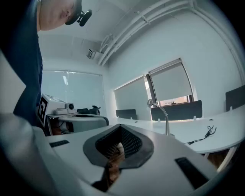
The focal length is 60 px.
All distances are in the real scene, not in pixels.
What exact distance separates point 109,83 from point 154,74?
1.623 metres

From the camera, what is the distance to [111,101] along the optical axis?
2.120m

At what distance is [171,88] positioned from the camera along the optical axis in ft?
2.903

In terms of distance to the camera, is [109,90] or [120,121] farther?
[109,90]

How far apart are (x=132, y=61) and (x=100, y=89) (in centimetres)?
138.2

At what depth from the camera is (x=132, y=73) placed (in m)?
1.405

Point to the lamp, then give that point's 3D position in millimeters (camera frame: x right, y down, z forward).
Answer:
[167,125], at (385, 248, 393)

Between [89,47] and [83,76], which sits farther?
[89,47]

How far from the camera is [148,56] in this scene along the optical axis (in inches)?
41.08

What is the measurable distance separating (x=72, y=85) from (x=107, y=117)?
60.56 inches

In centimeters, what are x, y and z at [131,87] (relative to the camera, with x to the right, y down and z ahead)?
(24.3, -24.6, 155.9)

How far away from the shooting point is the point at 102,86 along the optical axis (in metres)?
2.018

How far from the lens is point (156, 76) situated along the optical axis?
3.614 ft

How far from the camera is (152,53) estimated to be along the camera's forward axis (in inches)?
37.99

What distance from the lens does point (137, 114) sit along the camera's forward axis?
1.399m

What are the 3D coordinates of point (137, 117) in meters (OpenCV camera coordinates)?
(0.392, 0.532, 1.401)

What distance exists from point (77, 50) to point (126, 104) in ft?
9.022

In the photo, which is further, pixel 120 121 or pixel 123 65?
pixel 123 65
